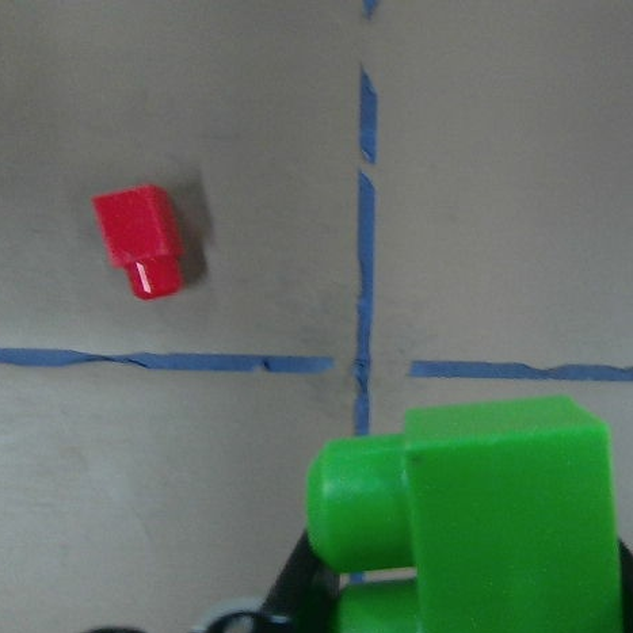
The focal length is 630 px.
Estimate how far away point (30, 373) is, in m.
0.360
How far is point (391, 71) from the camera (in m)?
0.363
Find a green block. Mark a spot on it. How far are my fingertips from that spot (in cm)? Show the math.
Where the fingertips would meet: pixel (454, 552), depth ≈ 16.0 cm
Green block: pixel (491, 495), depth ≈ 11.0 cm
Ahead = object depth - fingertip depth = 11.0 - 16.0 = -5.0 cm
Right of the fingertips ≈ 0.3 cm
Down from the fingertips ≈ -2.8 cm
Distance = √(ahead² + right² + down²) = √((-5.0)² + 0.3² + (-2.8)²) = 5.7 cm
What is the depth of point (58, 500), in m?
0.370
